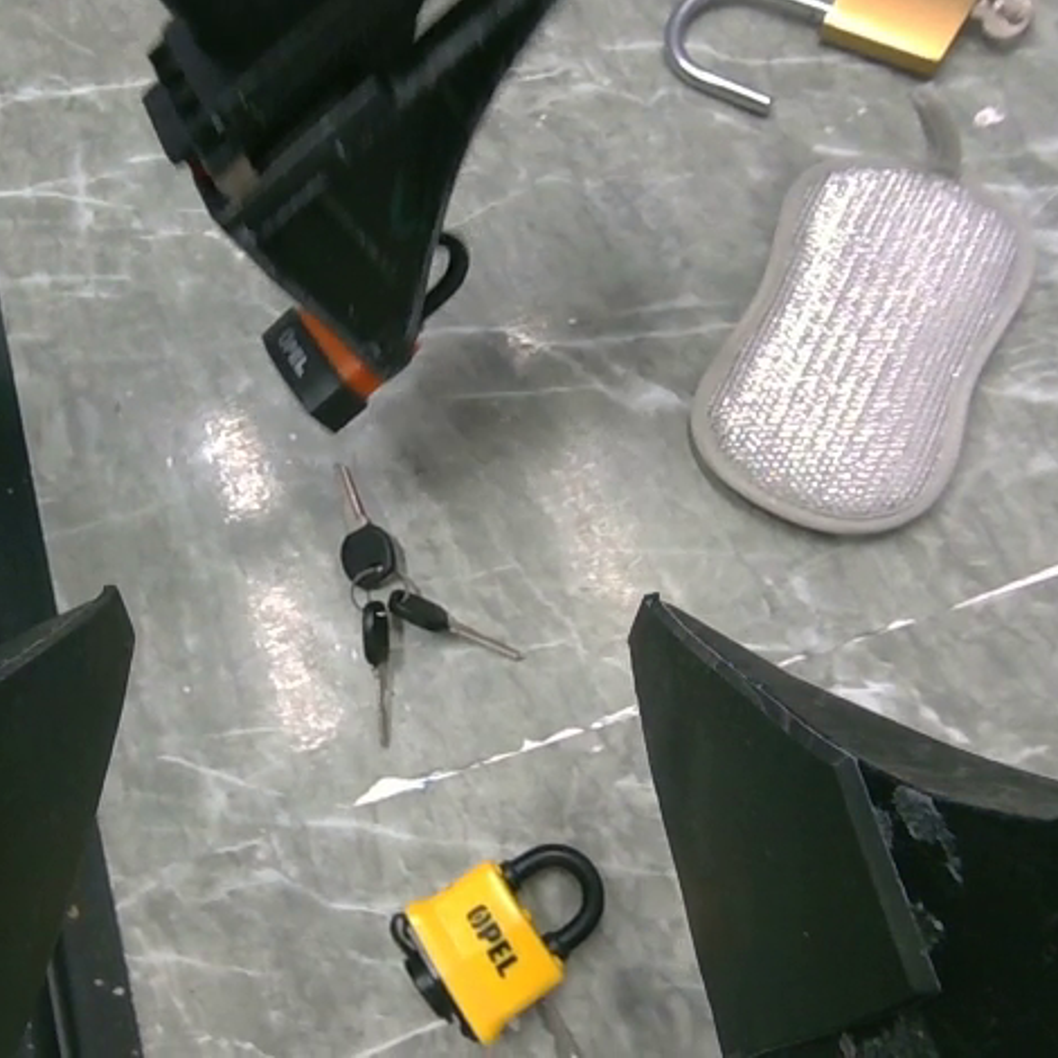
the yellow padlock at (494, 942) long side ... 3 inches
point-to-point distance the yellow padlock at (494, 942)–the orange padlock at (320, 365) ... 8 inches
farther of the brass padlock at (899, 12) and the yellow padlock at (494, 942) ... the brass padlock
